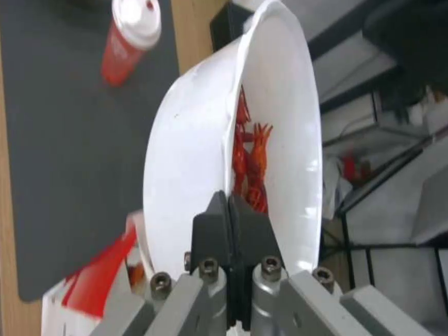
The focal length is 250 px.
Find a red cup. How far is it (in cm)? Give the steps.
Location: (134, 32)
Endpoints: (107, 37), (154, 45)
Size in the image = √((154 - 107)² + (45 - 37)²) = 48 px
Real size ≈ 9.3 cm
Distance = focal length × real size / size in the image = 250 × 9.3 / 48 = 48.4 cm
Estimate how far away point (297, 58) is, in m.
0.229
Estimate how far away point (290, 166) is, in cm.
27.1
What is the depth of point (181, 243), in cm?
17.6
